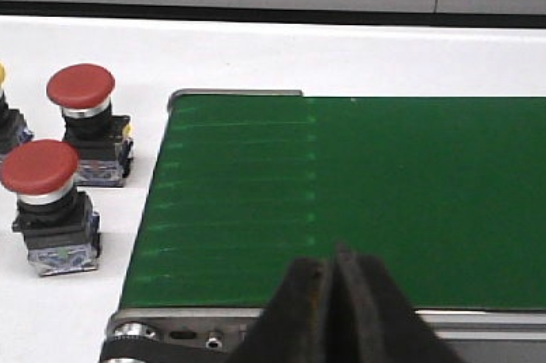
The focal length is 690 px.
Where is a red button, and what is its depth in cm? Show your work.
Position in the image: (80, 87)
Edge pixels: (47, 86), (114, 86)
Apparent span = 114 - 47 = 67 px
Physical span ≈ 3.8 cm
Depth = focal length × physical span / apparent span = 690 × 3.8 / 67 = 39.1 cm
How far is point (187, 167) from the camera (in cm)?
36.4
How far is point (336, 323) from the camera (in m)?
0.12
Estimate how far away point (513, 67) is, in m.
0.55
